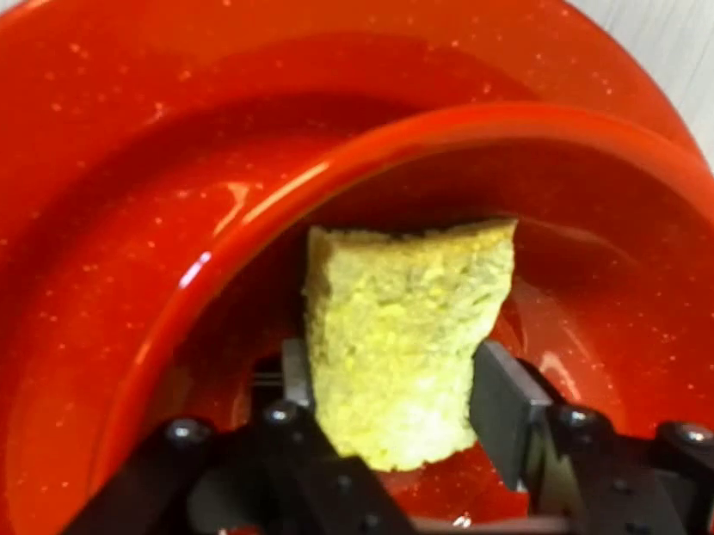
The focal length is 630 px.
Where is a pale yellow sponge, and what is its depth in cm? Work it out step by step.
Pixel: (404, 293)
Edges: (308, 350), (479, 343)
Apparent size = √((479 − 308)² + (350 − 343)²) = 171 px
Actual size ≈ 4.4 cm
Distance = focal length × actual size / apparent size = 630 × 4.4 / 171 = 16.2 cm
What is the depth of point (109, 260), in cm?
15.6
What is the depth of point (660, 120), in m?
0.170
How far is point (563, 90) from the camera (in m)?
0.161
